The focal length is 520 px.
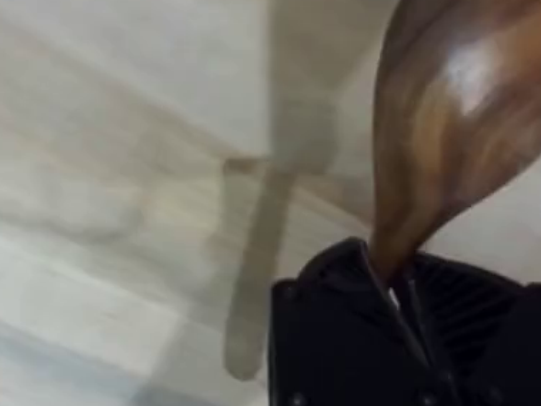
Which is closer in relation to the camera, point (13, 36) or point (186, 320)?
point (13, 36)

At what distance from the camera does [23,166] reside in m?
0.23

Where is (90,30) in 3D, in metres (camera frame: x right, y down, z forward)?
(-0.075, -0.071, 0.219)

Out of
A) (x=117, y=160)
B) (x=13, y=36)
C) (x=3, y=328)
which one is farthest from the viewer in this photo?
(x=3, y=328)

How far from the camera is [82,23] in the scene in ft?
0.71

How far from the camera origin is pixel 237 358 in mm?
290

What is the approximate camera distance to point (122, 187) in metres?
0.24

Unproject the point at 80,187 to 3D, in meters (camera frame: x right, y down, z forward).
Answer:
(-0.089, -0.007, 0.242)

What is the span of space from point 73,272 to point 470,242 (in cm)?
20.9

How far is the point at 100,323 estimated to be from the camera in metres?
0.27

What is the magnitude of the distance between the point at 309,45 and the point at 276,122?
37mm

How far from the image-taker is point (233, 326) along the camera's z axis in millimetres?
283

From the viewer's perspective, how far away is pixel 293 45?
23.4 cm

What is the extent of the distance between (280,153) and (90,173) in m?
0.09

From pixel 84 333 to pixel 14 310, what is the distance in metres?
0.04

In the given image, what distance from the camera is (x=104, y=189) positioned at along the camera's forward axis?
0.801ft

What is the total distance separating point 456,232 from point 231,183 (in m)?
0.12

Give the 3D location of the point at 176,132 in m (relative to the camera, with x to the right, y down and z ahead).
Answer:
(-0.043, -0.032, 0.239)

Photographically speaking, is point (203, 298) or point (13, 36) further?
point (203, 298)

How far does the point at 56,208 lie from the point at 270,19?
5.14 inches

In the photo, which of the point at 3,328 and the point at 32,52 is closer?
the point at 32,52

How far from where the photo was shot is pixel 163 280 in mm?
267

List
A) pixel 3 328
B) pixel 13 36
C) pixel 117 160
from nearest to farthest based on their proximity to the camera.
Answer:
pixel 13 36 < pixel 117 160 < pixel 3 328
